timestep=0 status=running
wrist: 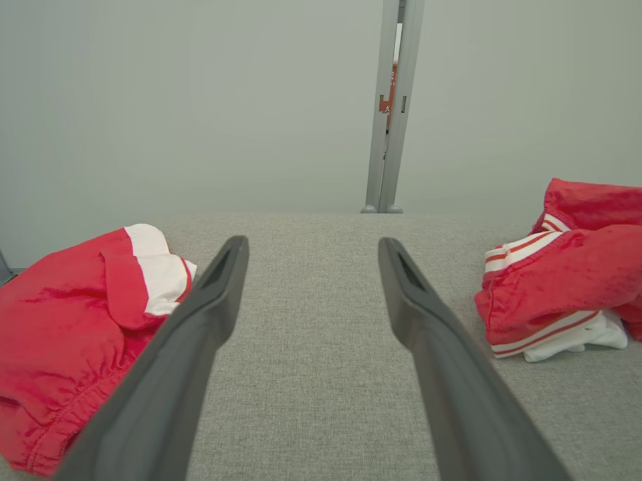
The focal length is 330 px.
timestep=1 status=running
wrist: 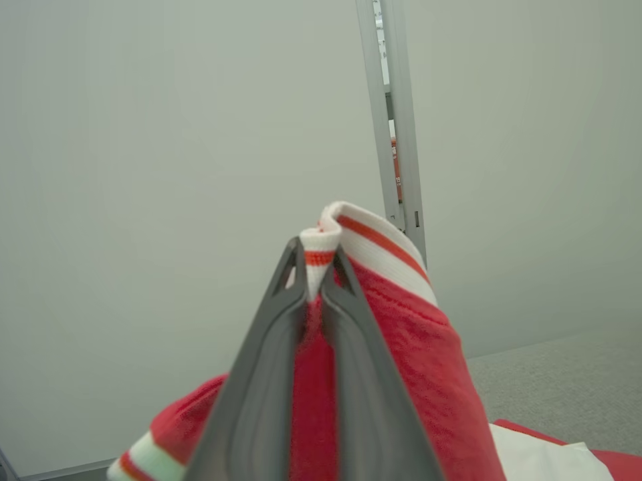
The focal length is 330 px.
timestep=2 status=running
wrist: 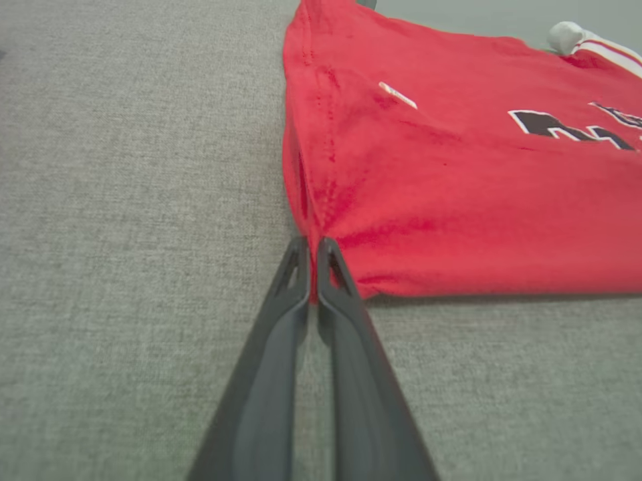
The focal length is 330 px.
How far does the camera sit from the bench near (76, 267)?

about 10.2 centimetres

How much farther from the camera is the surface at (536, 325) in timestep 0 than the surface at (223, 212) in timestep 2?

11.1 centimetres

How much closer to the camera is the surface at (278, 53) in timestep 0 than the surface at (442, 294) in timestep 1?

9.8 centimetres

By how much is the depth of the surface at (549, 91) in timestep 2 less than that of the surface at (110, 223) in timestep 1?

35.3 centimetres

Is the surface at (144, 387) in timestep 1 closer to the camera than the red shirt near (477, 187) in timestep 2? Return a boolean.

false

